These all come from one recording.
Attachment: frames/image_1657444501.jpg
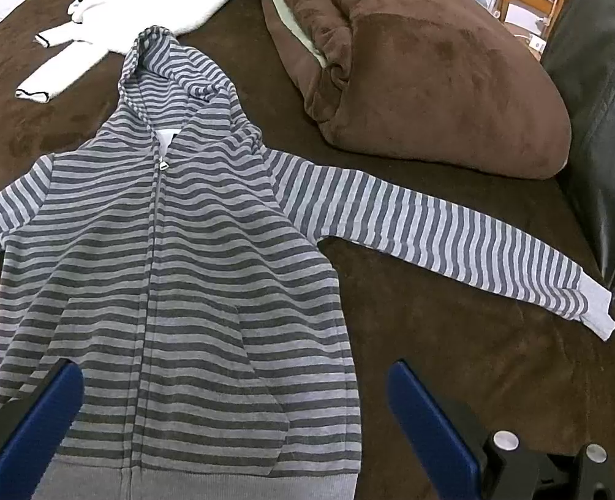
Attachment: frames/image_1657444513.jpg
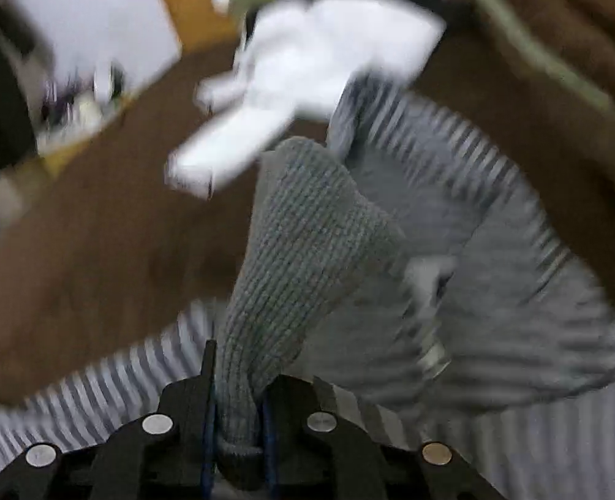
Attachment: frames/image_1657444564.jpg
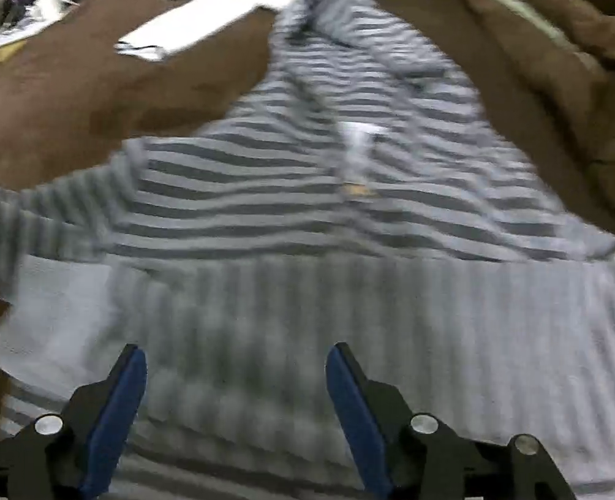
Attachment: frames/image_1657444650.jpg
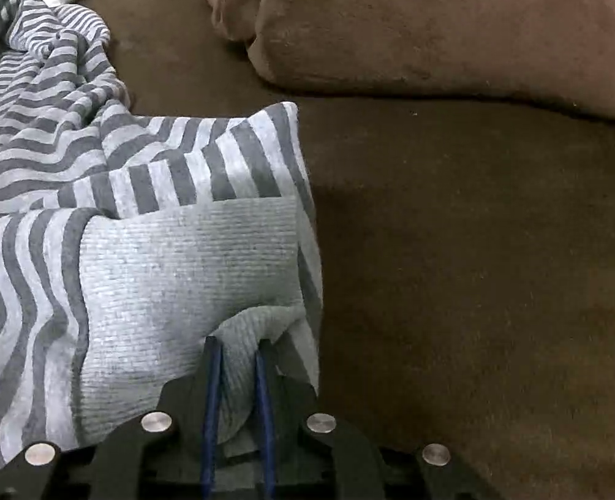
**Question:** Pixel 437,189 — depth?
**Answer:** Roughly 180 millimeters from the viewpoint.

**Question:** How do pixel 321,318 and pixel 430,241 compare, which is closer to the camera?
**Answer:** Should be pixel 321,318.

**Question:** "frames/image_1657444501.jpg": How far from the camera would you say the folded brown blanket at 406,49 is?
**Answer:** The depth is 450 millimeters.

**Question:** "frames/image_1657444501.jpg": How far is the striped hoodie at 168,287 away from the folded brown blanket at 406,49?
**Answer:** It comes to 433 millimeters.

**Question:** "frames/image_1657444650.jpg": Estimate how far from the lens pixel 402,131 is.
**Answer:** It's 205 millimeters away.

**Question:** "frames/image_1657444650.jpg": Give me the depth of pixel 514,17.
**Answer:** Approximately 184 millimeters.

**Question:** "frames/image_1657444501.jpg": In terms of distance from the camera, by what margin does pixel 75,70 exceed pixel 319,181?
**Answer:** Looks like 120 millimeters.

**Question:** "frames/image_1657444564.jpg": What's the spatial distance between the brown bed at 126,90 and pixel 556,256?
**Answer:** The distance is about 483 millimeters.

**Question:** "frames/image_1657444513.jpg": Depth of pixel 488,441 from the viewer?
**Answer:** About 195 millimeters from the camera.

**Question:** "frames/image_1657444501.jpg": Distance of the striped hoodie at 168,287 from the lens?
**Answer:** Close to 383 millimeters.

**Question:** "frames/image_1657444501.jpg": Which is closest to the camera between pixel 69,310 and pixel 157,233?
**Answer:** Pixel 69,310, I think.

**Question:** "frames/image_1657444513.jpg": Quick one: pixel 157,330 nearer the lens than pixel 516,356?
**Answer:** No

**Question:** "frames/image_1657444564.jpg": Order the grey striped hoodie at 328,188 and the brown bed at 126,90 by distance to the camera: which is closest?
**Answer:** The grey striped hoodie is closer.

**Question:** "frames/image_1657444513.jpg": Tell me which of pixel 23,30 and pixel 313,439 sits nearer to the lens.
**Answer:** pixel 313,439

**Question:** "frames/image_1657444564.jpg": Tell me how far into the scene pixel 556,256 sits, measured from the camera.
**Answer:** 221 millimeters or so.

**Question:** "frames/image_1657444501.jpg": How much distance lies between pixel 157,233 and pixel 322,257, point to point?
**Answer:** Looks like 195 millimeters.

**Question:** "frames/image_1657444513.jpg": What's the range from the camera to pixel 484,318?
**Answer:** The camera is 262 millimeters from pixel 484,318.

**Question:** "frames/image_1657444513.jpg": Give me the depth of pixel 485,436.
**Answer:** 198 millimeters.

